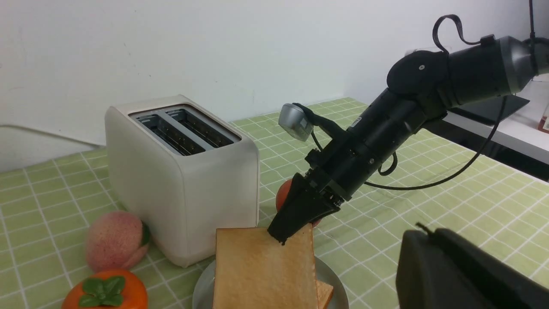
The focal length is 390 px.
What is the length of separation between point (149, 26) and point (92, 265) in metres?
0.452

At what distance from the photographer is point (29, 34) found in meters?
0.610

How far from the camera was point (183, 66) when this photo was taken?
79.9 cm

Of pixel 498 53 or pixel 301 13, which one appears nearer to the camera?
pixel 498 53

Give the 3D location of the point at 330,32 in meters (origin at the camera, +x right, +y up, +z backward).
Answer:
(0.140, 0.330, -1.013)

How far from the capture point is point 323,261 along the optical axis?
0.543 m

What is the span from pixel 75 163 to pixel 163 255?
1.018 ft

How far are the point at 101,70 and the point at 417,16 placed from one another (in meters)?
0.950

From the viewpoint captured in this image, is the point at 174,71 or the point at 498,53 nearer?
the point at 498,53

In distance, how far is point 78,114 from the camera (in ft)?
2.345

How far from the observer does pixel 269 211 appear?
633mm

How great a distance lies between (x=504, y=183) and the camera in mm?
792

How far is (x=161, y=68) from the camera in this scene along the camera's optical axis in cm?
77.2

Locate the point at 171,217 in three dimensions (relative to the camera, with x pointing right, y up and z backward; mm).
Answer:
(-125, -69, -458)

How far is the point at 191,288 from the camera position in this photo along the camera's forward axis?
1.546ft

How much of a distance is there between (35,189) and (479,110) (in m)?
1.129

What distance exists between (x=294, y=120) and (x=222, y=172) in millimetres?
108

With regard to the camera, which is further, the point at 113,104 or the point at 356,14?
the point at 356,14

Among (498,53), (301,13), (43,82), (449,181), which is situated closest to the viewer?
(498,53)

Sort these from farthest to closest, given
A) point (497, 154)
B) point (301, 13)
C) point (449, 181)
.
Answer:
1. point (497, 154)
2. point (301, 13)
3. point (449, 181)

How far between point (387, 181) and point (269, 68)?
39.9 cm

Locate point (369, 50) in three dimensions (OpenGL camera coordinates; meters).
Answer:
(0.272, 0.321, -1.145)

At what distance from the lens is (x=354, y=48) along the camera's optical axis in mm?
1101
